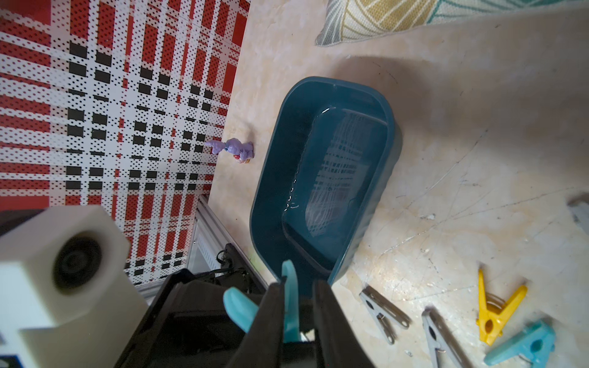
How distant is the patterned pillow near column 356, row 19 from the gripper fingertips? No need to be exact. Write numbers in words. twenty centimetres
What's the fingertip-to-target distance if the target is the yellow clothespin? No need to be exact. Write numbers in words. nineteen centimetres
